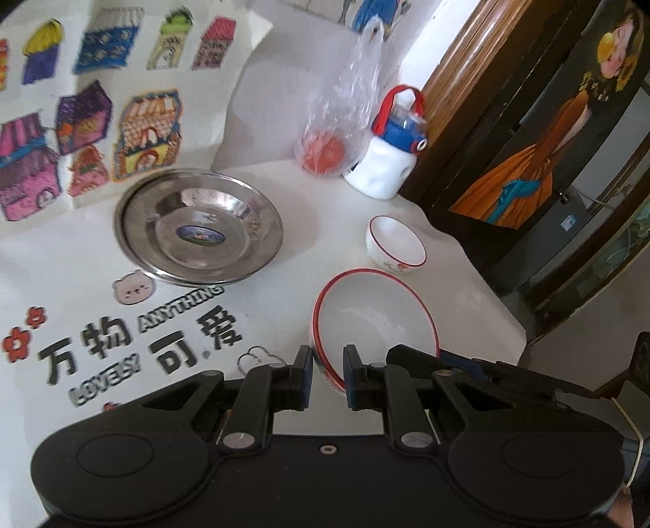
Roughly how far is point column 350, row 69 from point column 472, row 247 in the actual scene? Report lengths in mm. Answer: 1014 mm
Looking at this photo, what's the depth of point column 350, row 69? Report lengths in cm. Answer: 34.2 cm
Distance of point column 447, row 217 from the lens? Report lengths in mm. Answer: 909 mm
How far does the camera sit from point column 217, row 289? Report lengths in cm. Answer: 27.3 cm
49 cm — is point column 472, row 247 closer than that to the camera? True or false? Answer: false
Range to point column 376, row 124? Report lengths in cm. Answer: 43.0 cm
